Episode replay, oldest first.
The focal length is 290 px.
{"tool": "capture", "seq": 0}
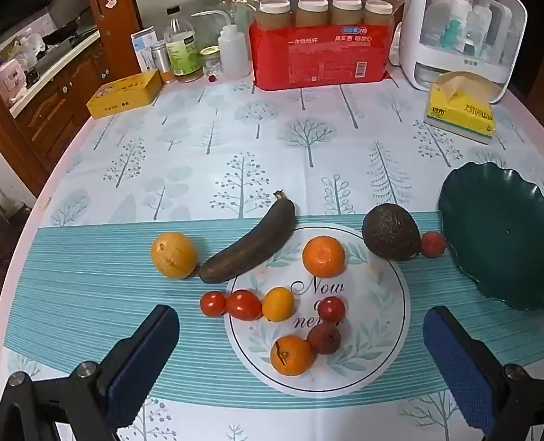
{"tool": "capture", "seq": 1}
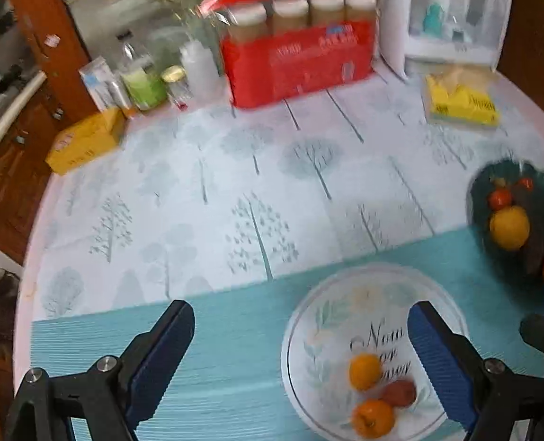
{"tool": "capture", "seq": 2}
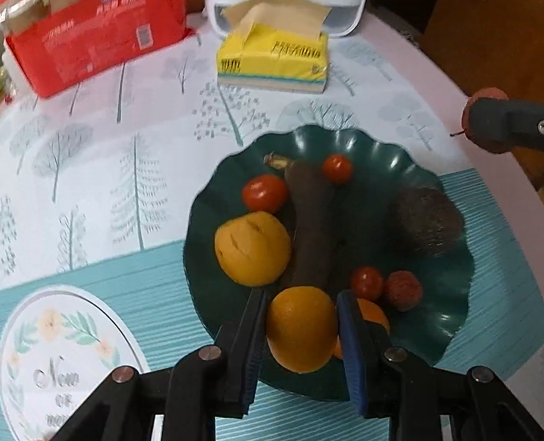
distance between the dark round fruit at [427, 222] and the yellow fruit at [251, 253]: 5 inches.
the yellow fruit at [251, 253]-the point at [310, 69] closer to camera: The yellow fruit at [251, 253].
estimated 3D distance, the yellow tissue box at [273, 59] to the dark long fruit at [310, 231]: 9 inches.
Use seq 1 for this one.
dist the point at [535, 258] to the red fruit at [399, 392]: 9 inches.
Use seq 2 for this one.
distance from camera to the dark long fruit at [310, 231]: 8 inches.
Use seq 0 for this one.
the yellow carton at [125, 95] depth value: 22 inches.
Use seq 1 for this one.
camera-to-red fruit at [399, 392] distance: 8 inches.
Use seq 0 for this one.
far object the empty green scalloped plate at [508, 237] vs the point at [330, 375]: The empty green scalloped plate at [508, 237].
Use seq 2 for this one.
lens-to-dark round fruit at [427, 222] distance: 8 inches.
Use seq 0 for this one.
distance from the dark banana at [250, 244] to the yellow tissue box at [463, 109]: 17 inches.
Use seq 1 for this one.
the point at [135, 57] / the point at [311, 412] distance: 25 inches.
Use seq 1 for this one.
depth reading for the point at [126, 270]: 14 inches.
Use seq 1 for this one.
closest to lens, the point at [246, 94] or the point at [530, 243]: The point at [530, 243].
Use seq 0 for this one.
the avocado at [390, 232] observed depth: 11 inches.
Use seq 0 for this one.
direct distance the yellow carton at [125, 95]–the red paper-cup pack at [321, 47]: 17 inches.
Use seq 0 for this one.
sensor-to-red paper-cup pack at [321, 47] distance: 19 inches.
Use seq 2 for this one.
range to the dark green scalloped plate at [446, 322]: 7 inches.
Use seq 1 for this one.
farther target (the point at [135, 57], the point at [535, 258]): The point at [135, 57].
